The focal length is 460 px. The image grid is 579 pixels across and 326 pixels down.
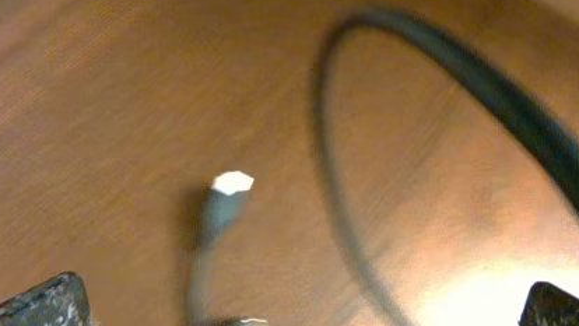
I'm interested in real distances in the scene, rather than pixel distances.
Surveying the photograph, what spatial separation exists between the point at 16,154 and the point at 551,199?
16.59 inches

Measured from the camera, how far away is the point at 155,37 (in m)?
0.39

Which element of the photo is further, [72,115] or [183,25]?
[183,25]

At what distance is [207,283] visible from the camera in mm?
304

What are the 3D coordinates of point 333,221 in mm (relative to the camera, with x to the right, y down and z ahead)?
(33, 43, 338)

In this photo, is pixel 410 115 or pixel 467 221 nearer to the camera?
pixel 467 221

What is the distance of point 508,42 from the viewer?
465mm

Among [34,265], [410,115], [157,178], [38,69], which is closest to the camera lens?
[34,265]

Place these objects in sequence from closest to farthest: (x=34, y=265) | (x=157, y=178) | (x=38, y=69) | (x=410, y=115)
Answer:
(x=34, y=265), (x=157, y=178), (x=38, y=69), (x=410, y=115)

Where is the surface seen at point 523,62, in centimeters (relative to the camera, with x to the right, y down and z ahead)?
(24.5, -10.5, 45.5)

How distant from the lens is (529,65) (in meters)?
0.46

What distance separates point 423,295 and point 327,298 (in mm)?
71

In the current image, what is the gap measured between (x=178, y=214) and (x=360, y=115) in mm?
170

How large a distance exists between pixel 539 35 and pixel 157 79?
15.95 inches

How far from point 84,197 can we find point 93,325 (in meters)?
0.08

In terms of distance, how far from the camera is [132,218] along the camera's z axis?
0.31 m

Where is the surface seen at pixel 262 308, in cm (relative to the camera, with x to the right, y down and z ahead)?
(-1.7, 9.5, 30.2)

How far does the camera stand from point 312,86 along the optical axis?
39.1cm

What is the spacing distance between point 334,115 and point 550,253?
208mm

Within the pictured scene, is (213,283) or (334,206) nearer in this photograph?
(213,283)

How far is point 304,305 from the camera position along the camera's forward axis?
307 mm

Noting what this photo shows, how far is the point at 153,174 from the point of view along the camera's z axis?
33.1 centimetres

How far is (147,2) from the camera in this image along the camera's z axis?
1.315 feet
